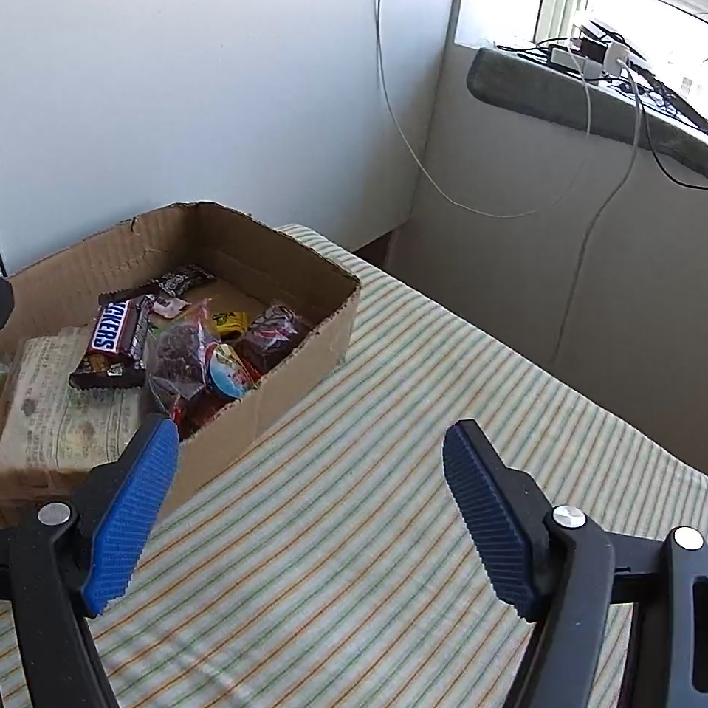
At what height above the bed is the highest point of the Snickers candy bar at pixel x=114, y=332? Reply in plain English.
Its top is 6.0 centimetres up.
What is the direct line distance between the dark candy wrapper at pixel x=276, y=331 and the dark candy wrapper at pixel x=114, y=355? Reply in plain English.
I'd say 9.6 centimetres.
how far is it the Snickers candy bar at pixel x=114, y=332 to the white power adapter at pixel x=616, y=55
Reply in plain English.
The distance is about 67.3 centimetres.
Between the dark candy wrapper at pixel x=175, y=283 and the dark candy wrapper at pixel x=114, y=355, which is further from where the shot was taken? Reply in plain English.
The dark candy wrapper at pixel x=175, y=283 is more distant.
